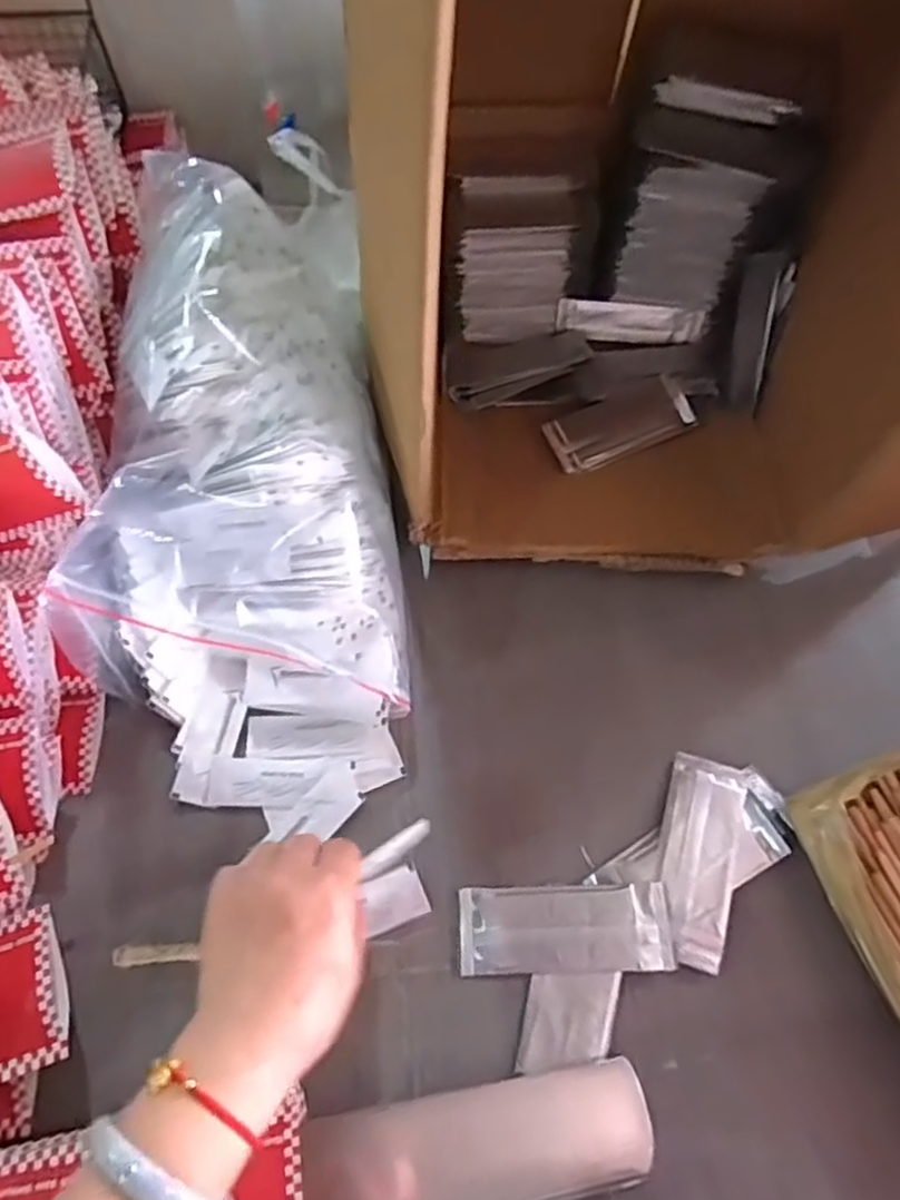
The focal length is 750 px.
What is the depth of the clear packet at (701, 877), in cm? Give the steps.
Edge pixels: (705, 760), (695, 970)
Physical size ≈ 13.1 cm
Size in pixels = √((705 - 695)² + (970 - 760)²) = 210 px
Distance from the camera = focal length × physical size / size in pixels = 750 × 13.1 / 210 = 46.8 cm
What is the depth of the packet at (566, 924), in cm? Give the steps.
Edge pixels: (459, 933), (669, 927)
Physical size ≈ 12.4 cm
Size in pixels = √((669 - 459)² + (933 - 927)²) = 210 px
Distance from the camera = focal length × physical size / size in pixels = 750 × 12.4 / 210 = 44.3 cm
